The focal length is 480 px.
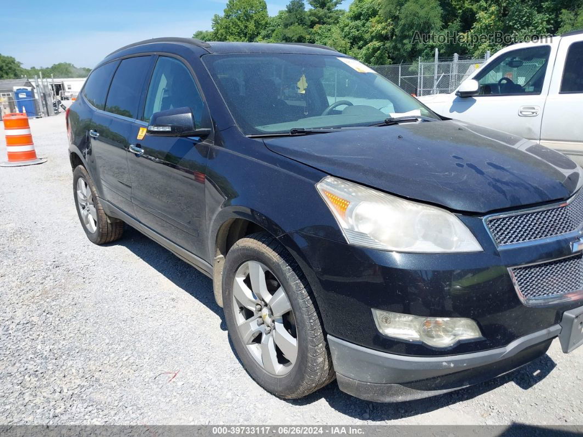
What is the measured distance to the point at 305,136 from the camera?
108 inches

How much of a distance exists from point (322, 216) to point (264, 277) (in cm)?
58

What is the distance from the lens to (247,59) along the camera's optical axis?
10.9ft

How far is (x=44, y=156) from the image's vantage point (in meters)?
11.4

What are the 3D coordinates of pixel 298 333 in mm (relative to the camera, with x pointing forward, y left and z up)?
(2279, -35, -549)

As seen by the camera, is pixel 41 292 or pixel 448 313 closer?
pixel 448 313

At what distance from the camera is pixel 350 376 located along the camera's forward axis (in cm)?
214

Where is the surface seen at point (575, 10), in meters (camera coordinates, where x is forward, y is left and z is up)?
(26.80, -15.94, 11.70)

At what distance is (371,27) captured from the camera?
38907 millimetres

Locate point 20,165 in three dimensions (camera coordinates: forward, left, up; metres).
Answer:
(10.03, 5.69, 1.11)

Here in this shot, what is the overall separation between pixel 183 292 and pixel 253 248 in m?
1.71

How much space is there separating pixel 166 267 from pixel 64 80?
1956 inches

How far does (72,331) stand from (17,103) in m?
26.3

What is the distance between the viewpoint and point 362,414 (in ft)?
8.16

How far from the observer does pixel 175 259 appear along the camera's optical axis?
472 centimetres

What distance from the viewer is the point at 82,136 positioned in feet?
15.9

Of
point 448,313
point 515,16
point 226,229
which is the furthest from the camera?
point 515,16

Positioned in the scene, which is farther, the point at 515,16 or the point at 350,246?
the point at 515,16

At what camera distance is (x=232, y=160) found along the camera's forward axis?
2680 millimetres

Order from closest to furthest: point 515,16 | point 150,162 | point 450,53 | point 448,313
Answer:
point 448,313 < point 150,162 < point 515,16 < point 450,53

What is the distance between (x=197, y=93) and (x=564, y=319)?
2459 millimetres

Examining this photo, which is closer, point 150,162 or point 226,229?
point 226,229

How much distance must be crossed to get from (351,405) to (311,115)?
5.90ft
